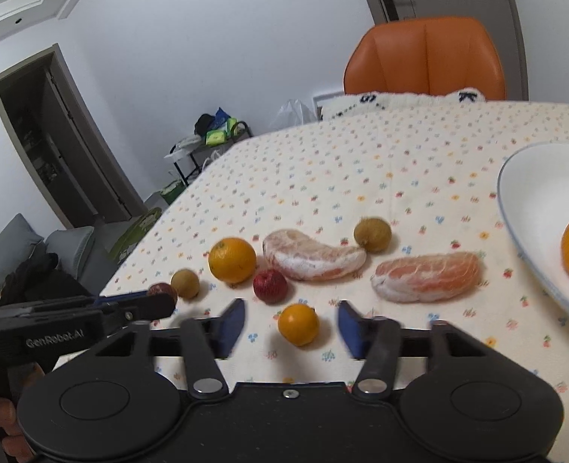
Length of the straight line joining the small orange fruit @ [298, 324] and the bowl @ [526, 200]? approximately 0.189 metres
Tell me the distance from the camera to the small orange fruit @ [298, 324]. approximately 0.155 metres
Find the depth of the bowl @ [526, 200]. approximately 0.150 metres
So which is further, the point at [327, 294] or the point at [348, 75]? the point at [348, 75]
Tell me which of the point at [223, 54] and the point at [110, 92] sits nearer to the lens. the point at [223, 54]
